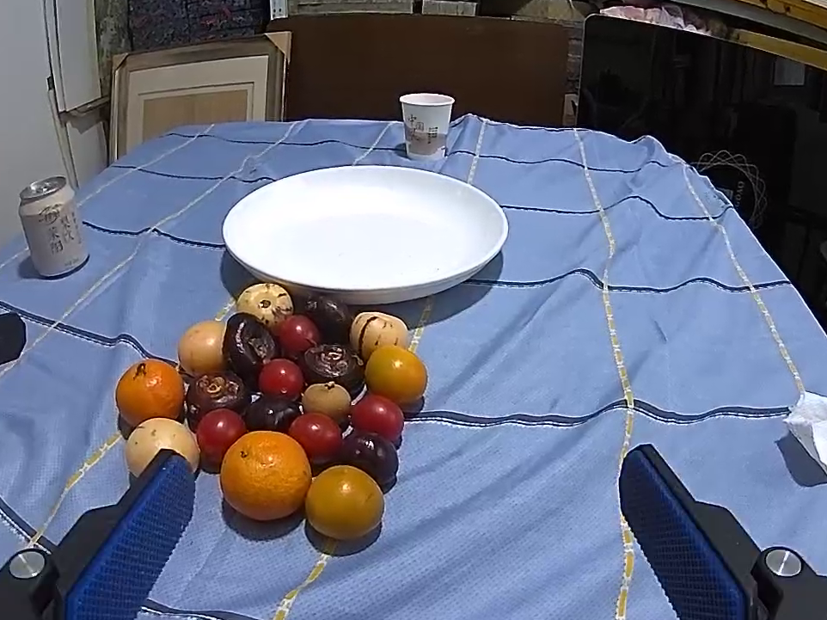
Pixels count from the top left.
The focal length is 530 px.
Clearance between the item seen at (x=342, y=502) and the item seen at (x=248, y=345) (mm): 103
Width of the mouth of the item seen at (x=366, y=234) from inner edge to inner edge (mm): 244
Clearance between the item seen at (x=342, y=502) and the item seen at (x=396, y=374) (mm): 68
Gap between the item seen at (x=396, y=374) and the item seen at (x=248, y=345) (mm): 68
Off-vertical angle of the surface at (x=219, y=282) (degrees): 90
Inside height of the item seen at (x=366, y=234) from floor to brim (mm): 29
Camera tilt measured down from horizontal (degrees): 34
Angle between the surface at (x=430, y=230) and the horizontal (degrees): 4
